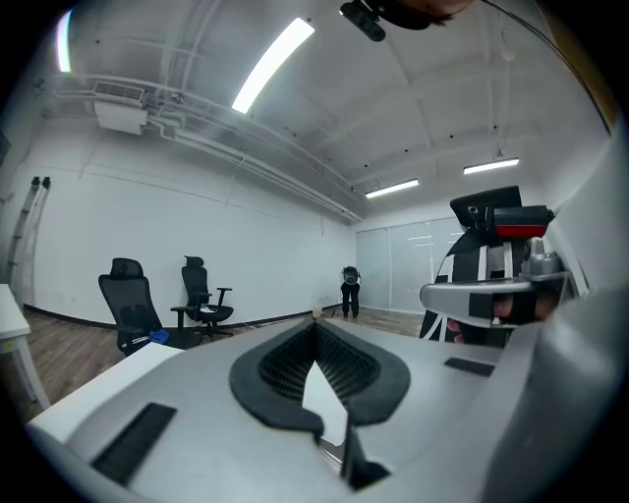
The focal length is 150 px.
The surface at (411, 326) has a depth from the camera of 2464 mm.
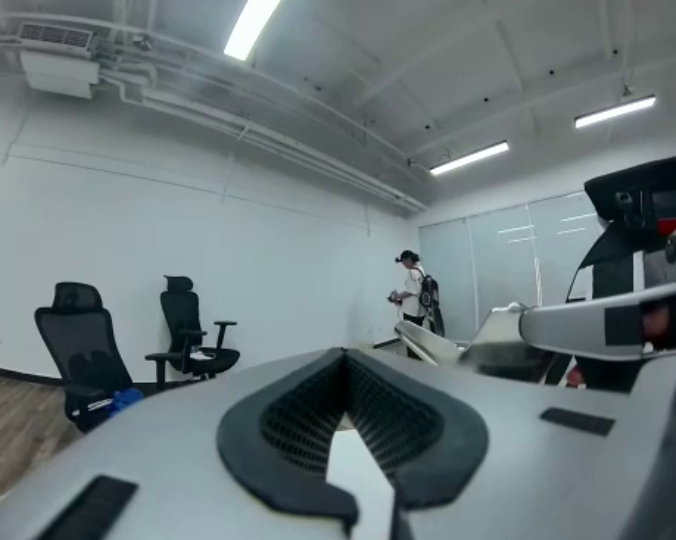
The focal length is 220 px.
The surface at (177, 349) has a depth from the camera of 1596 mm.
